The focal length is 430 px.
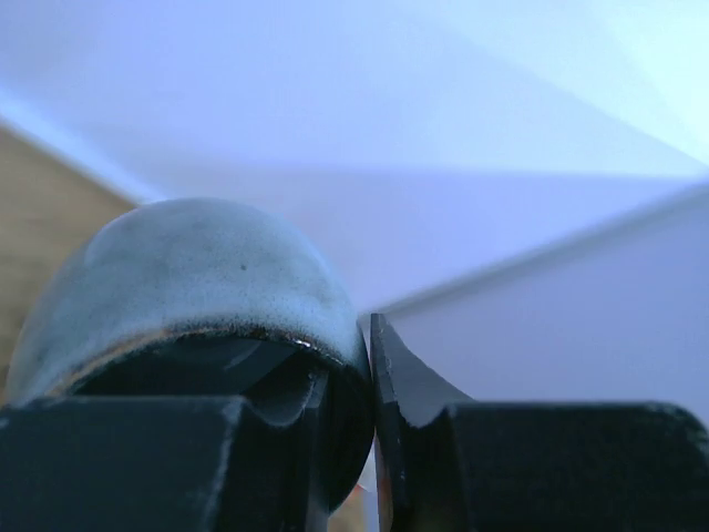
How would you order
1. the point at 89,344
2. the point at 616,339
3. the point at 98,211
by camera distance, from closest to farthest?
the point at 89,344 < the point at 98,211 < the point at 616,339

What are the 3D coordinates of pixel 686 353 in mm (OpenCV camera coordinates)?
(533, 136, 696)

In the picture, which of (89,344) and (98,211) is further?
(98,211)

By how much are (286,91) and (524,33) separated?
0.30 m

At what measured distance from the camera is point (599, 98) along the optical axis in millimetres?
583

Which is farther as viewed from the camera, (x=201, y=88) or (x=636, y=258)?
(x=636, y=258)

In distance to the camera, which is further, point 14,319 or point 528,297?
point 528,297

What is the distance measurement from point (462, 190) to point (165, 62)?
466 millimetres

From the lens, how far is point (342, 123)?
23.84 inches

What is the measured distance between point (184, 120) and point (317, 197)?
0.23m

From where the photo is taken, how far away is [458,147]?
64.2 centimetres

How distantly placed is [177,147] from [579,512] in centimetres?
70.3

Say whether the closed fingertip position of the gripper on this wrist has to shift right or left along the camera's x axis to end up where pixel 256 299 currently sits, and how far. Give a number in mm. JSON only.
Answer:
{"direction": "left", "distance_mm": 21}

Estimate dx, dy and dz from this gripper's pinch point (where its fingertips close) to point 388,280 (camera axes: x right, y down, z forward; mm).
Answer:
(65, 7, 770)

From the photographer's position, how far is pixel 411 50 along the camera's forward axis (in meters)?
0.52

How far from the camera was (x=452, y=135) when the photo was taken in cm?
62.6

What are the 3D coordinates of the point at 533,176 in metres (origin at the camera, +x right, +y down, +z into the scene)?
(0.281, -0.149, 0.693)

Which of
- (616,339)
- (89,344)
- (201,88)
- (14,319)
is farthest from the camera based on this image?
(616,339)

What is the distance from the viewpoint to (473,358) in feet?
2.85

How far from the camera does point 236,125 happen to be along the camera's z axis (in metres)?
0.61

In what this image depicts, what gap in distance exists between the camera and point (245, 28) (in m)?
0.50

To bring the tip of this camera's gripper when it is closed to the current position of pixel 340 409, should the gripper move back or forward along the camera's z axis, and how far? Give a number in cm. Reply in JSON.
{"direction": "back", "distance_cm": 3.8}

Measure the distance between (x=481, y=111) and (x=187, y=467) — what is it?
63.5cm

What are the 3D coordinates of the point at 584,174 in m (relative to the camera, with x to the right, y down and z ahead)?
(0.364, -0.153, 0.692)

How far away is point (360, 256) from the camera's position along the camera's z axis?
85.7 centimetres

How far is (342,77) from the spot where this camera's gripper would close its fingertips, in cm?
47.8
